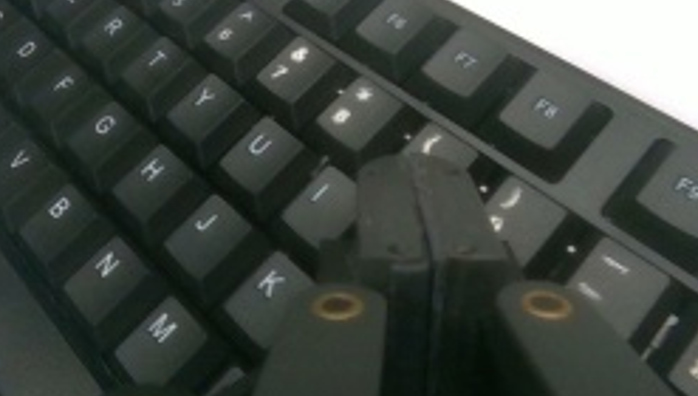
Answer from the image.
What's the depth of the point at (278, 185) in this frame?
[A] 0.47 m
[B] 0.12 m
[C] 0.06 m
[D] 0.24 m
B
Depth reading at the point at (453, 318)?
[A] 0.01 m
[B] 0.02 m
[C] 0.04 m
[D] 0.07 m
D
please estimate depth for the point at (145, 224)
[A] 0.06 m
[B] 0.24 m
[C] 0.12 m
C
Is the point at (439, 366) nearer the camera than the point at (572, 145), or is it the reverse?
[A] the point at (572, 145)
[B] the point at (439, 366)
B
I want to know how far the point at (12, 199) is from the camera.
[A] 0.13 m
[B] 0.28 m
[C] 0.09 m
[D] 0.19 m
A
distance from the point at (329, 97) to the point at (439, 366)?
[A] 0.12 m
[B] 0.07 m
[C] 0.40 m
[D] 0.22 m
B
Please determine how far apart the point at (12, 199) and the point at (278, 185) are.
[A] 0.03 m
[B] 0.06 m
B
